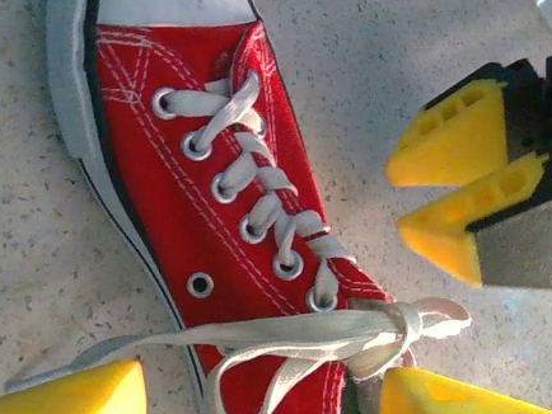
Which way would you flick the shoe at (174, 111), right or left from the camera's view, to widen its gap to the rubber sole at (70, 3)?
Right.

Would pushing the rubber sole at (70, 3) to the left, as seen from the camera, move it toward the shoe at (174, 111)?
No.

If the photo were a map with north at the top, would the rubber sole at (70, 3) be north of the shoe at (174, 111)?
Yes.

